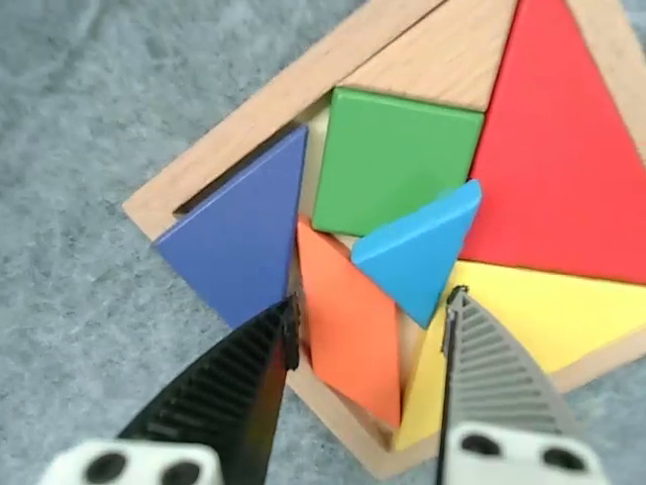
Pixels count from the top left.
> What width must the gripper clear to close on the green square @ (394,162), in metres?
0.034
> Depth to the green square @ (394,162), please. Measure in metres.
0.108
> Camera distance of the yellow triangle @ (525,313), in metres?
0.123
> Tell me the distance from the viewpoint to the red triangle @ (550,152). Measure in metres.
0.106
